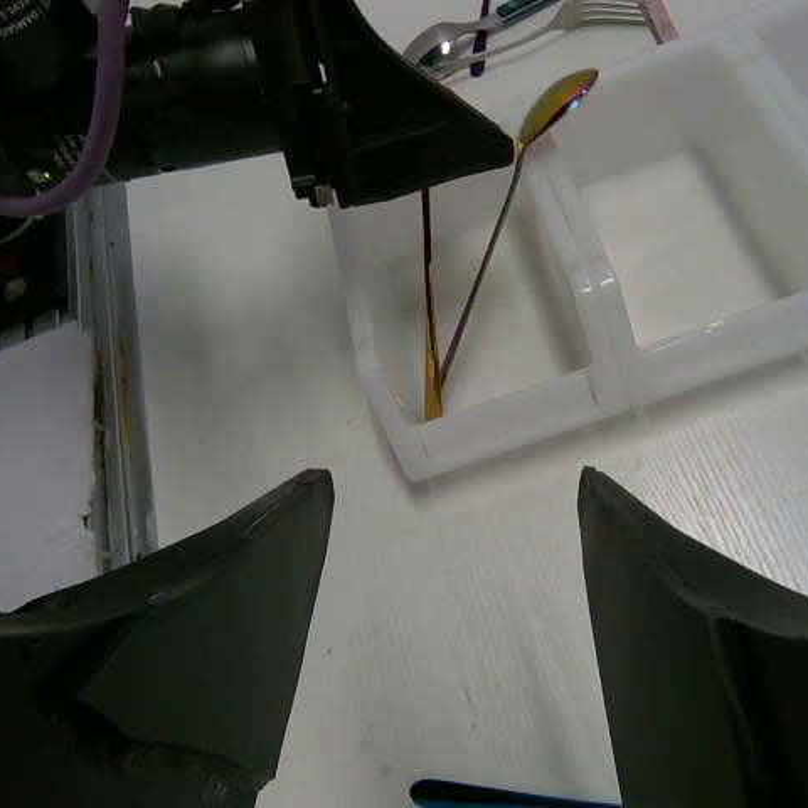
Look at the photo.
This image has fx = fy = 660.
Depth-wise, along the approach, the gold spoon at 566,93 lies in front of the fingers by 10 inches.
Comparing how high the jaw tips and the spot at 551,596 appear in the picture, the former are higher.
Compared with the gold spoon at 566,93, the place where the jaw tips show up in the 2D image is lower.
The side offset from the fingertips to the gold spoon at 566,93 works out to 2 inches to the right.
